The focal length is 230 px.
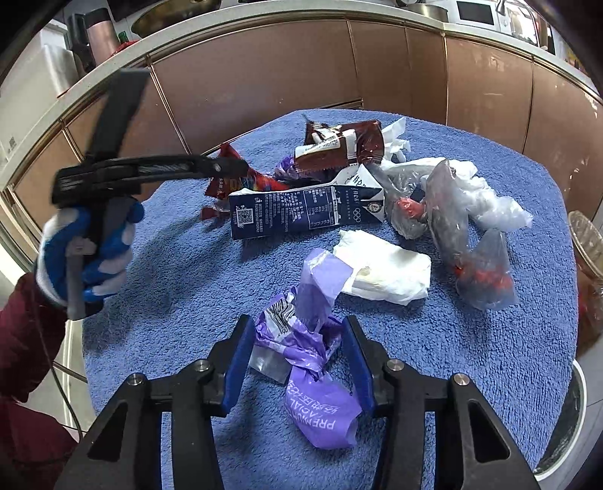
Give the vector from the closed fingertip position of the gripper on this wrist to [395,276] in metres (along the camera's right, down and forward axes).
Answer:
(0.060, -0.028, 0.007)

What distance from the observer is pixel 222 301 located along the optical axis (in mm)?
177

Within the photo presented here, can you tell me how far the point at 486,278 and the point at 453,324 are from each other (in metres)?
0.04

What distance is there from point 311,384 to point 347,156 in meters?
0.18

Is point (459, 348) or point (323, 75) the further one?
point (323, 75)

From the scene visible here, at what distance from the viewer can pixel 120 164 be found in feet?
0.34

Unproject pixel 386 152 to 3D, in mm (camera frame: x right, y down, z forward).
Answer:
(98, -122, 223)

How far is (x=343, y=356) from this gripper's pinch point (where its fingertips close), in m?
0.03

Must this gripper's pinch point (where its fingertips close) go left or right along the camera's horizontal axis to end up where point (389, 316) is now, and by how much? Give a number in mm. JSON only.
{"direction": "right", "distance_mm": 59}

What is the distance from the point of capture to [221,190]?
21.5 centimetres

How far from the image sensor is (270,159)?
1.049 ft

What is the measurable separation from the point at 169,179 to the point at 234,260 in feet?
0.31

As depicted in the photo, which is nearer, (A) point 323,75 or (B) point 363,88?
(A) point 323,75

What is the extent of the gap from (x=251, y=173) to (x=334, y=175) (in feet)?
0.26

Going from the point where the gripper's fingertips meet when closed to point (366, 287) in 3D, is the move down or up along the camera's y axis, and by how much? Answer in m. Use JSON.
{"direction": "up", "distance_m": 0.022}

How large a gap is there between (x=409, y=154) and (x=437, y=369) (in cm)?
26.1

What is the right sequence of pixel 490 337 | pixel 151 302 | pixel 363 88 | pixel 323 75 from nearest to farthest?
pixel 490 337 → pixel 151 302 → pixel 323 75 → pixel 363 88

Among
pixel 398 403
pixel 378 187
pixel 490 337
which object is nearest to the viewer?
pixel 398 403

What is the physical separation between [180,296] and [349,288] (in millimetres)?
147

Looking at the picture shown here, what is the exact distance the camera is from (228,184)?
0.688 feet

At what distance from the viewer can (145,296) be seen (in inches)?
7.89

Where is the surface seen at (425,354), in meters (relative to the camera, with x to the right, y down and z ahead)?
(0.078, 0.056, 0.119)

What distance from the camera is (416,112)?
2.457 ft

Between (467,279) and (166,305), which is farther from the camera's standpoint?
(166,305)

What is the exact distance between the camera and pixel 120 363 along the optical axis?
0.512 ft

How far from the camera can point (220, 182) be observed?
0.21m

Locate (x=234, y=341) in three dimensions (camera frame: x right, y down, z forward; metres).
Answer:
(-0.027, 0.034, 0.094)
